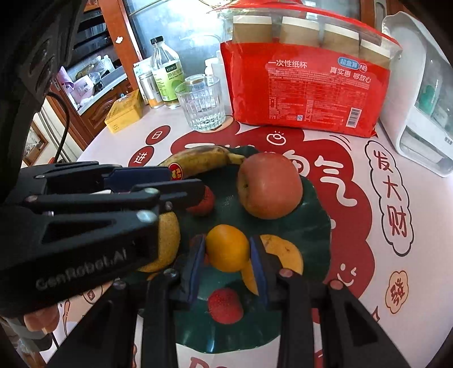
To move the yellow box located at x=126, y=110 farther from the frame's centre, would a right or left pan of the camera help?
right
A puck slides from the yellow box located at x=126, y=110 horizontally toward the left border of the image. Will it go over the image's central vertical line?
no
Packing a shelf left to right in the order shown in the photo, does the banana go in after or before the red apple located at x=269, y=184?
before
